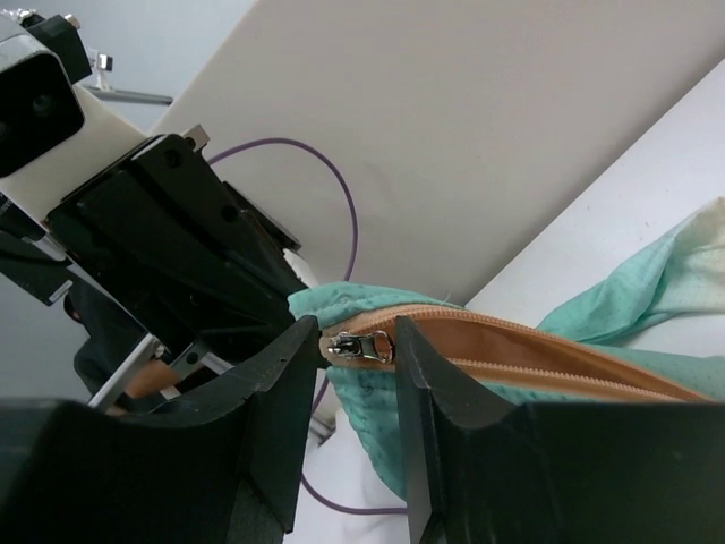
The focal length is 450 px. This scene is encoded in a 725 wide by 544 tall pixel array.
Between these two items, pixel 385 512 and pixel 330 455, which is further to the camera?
pixel 330 455

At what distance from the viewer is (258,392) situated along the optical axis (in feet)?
0.266

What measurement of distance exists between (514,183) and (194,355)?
61.3cm

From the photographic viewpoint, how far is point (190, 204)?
187 mm

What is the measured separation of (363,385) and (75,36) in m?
0.171

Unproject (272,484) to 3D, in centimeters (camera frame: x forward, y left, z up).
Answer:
(7.9, 1.8, -3.8)

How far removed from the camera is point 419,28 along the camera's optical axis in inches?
24.63

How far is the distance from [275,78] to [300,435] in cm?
62.0

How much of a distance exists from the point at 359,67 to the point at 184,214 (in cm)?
52.3

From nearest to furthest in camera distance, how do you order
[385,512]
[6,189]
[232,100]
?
[6,189], [385,512], [232,100]

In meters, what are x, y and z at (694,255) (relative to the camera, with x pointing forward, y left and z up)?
(0.424, -0.311, 0.013)

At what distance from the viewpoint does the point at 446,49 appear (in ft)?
2.091

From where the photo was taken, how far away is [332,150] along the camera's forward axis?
0.668 m

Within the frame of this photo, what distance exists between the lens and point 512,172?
705 millimetres

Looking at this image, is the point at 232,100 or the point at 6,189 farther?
the point at 232,100

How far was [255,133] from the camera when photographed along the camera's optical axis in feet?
2.131

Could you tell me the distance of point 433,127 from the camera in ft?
2.202
